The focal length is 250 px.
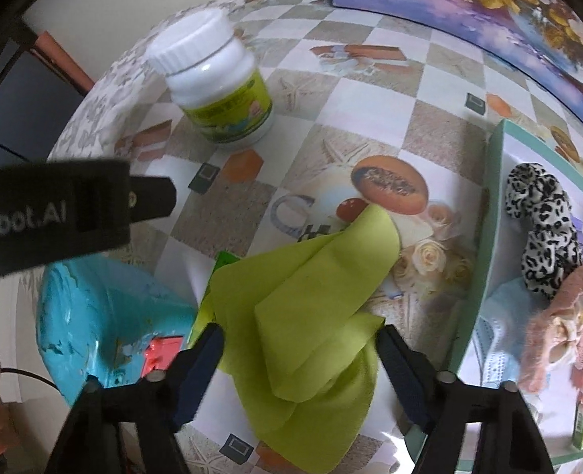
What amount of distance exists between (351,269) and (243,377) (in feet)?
0.261

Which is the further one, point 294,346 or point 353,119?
point 353,119

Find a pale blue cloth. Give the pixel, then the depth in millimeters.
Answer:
(494,338), 92 millimeters

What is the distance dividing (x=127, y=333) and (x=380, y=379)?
0.136 meters

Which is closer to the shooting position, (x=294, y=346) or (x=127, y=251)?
(x=294, y=346)

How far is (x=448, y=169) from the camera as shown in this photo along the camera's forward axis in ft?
0.469

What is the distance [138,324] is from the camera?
9.3cm

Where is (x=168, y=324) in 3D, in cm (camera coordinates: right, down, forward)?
(-6.9, 4.7, 11.8)

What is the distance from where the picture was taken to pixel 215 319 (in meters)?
0.124

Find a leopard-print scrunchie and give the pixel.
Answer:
[543,226]

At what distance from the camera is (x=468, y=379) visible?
0.337 ft

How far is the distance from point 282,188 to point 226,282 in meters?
0.074

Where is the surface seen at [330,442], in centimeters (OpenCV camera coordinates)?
(2.1, 11.1, 9.8)

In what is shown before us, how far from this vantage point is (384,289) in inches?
5.25

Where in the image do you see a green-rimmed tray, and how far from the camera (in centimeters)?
(484, 234), 11.6 centimeters

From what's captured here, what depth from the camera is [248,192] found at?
0.167 m

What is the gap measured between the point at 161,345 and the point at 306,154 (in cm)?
15.3

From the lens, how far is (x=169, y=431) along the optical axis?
4.4 cm

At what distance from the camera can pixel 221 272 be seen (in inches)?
4.99

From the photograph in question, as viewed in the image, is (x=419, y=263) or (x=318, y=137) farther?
(x=318, y=137)

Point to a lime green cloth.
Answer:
(314, 310)
